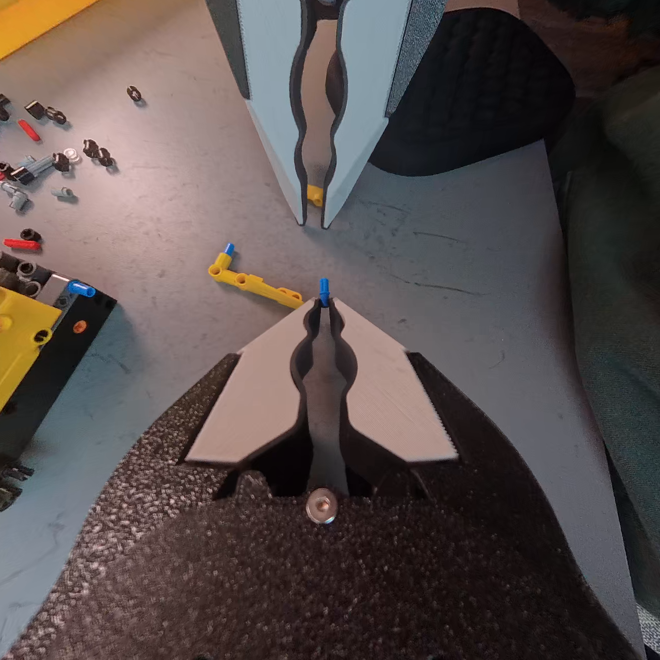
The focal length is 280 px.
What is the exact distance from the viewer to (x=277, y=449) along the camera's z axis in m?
0.07

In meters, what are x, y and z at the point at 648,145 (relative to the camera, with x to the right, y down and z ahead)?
(0.167, -0.097, 0.145)

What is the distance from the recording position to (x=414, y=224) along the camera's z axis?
0.611 ft

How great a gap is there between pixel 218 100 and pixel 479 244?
0.696 feet

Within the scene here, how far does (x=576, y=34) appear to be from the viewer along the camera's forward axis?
1439mm

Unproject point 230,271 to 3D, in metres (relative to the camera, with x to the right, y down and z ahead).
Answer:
(-0.060, -0.035, 0.167)

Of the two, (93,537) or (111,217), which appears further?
(111,217)

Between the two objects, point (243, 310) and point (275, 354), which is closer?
point (275, 354)

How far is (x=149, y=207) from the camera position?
173 millimetres

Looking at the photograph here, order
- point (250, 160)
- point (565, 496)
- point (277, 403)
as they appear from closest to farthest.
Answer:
point (277, 403) < point (565, 496) < point (250, 160)

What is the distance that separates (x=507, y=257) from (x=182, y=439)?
8.19 inches

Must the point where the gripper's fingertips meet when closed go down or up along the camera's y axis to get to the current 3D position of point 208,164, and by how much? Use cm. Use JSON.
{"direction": "up", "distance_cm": 9.7}

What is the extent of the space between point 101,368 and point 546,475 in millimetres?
243

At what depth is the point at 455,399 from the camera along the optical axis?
79 mm

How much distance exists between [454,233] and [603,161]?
101 millimetres

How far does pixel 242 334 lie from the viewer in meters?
0.16

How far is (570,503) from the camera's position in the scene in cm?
14.6

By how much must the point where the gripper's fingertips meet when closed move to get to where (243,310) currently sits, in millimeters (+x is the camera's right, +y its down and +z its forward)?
(-50, 3, 8)

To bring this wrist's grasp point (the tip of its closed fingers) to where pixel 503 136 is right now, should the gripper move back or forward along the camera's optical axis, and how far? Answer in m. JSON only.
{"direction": "forward", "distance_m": 0.043}

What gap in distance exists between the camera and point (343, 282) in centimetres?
17.1

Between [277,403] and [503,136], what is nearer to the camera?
[277,403]

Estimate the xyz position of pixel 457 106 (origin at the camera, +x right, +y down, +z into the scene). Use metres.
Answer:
(0.087, -0.154, 0.190)

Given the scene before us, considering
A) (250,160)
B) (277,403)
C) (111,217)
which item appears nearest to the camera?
(277,403)

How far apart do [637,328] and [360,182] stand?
0.17 m

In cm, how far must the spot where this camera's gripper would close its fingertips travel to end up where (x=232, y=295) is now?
5.9

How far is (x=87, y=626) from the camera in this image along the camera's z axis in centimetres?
3.9

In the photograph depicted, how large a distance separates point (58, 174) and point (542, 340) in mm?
318
